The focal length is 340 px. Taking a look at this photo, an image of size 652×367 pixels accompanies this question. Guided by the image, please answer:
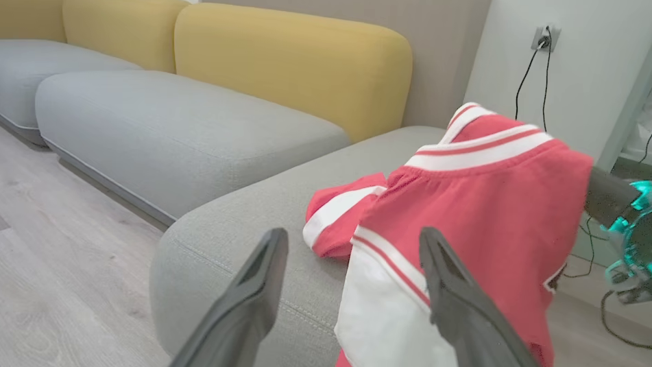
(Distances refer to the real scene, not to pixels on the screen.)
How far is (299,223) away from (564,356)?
78.7 centimetres

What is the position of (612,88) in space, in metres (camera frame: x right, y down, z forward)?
(1.084, -0.364, 1.156)

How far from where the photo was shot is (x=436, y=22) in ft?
4.20

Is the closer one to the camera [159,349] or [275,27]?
[159,349]

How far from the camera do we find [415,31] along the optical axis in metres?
1.34

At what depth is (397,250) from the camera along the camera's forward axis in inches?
9.09

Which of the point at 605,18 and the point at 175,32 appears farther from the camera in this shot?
the point at 175,32

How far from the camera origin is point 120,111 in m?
1.09

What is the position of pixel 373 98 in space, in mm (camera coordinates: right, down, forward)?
(172, -310, 1223)

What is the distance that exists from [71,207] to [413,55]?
135.9cm

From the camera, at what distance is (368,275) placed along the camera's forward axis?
23.6 cm

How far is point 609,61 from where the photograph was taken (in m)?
1.14

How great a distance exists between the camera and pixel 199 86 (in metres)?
1.39

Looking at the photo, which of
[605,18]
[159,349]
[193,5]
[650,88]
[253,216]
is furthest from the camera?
[193,5]

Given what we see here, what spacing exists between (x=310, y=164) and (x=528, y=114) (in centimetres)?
107.9

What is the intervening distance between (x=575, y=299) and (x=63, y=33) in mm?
3236

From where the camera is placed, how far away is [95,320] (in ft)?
2.55
